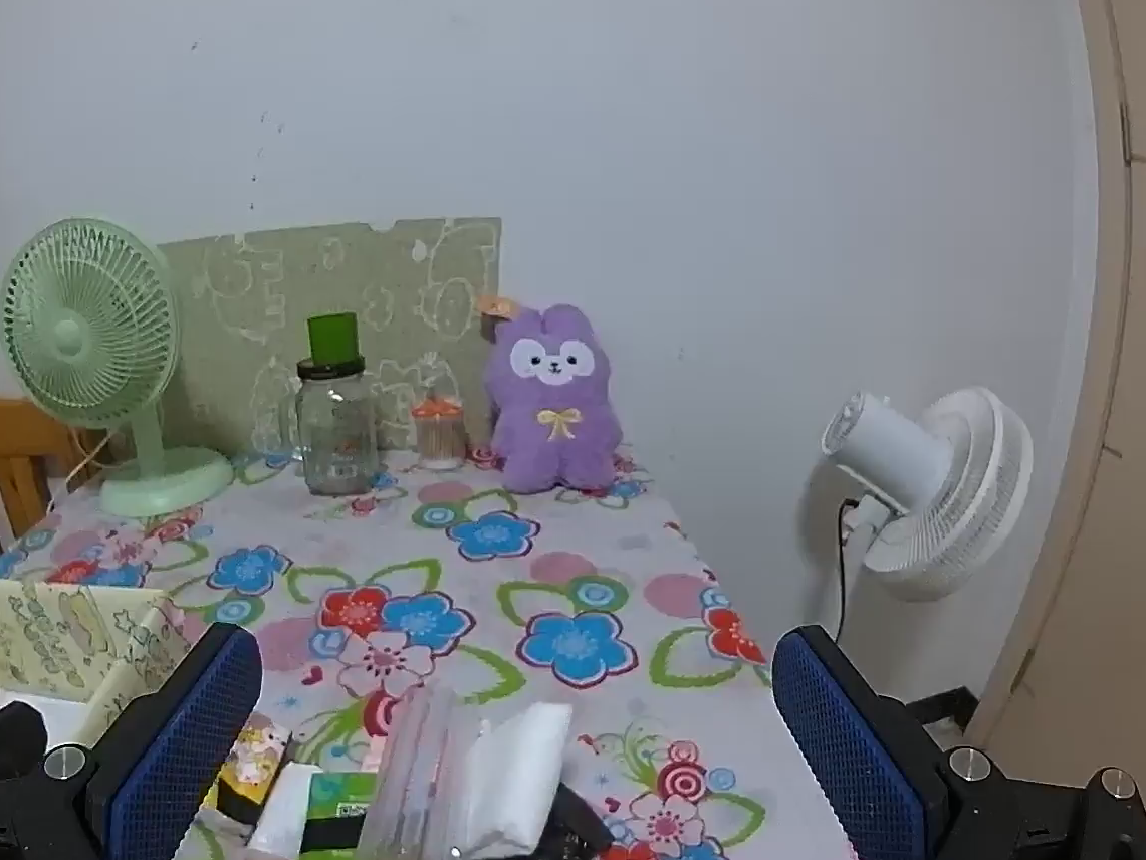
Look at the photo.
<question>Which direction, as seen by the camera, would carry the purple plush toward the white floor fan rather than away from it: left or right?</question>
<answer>Right.</answer>
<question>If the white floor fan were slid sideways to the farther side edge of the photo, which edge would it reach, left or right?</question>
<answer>Left.</answer>
